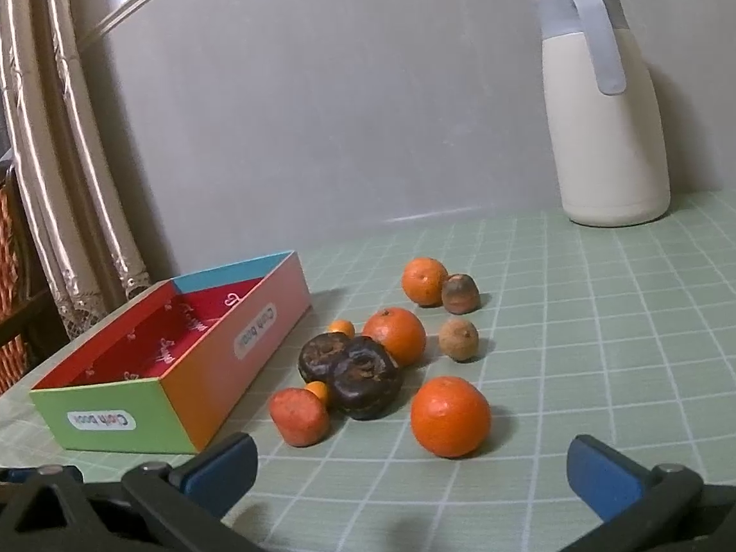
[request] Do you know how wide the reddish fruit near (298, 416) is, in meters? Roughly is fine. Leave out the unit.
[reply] 0.03
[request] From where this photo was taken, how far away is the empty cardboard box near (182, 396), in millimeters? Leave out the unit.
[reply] 271
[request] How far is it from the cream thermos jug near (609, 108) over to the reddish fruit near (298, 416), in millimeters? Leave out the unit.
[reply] 404
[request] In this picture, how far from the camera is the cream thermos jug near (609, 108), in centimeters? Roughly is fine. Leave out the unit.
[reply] 42
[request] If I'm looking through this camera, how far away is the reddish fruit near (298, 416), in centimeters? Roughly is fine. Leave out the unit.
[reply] 26
